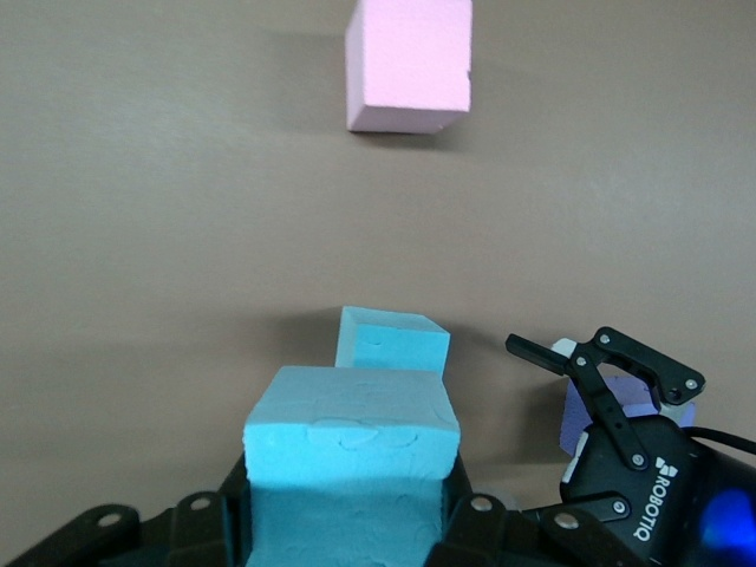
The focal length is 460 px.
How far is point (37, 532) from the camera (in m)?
0.296
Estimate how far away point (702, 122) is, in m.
0.364
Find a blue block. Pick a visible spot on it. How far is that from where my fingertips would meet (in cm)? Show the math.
Where the fingertips would meet: at (352, 461), depth ≈ 16.4 cm
Blue block: at (350, 448), depth ≈ 12.3 cm
Forward = object depth − fingertip depth = 12.3 − 16.4 = -4.1 cm
Right of the fingertips ≈ 0.2 cm
Down from the fingertips ≈ -1.9 cm
Total distance = √(forward² + right² + down²) = √((-4.1)² + 0.2² + (-1.9)²) = 4.5 cm
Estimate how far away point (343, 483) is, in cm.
12.5
